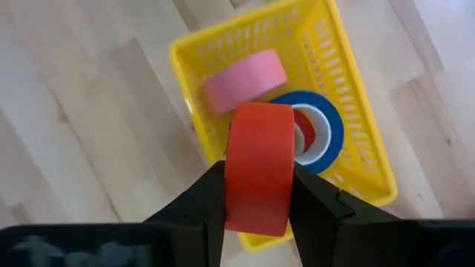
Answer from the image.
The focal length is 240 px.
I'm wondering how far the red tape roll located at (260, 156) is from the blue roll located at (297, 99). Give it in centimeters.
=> 8.3
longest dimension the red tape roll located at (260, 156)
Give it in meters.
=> 0.053
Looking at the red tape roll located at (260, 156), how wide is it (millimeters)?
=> 24
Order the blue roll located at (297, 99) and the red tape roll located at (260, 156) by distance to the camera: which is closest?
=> red tape roll
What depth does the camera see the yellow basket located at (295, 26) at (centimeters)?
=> 19.0
